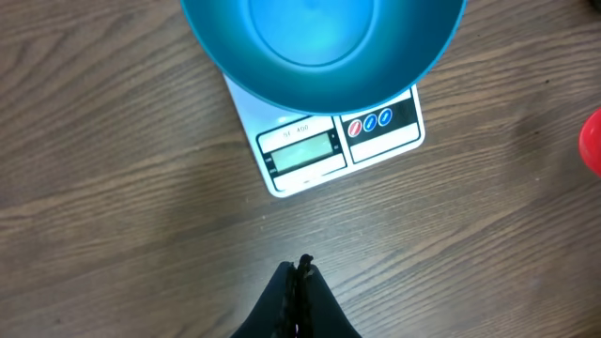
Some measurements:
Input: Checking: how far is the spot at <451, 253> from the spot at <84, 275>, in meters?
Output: about 0.36 meters
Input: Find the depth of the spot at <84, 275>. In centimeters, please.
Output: about 28 centimeters
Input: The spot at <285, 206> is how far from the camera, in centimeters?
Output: about 29 centimeters
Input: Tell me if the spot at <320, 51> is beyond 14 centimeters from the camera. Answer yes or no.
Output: yes
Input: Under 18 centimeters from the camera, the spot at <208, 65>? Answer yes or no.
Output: no
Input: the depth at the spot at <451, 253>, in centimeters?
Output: about 32 centimeters
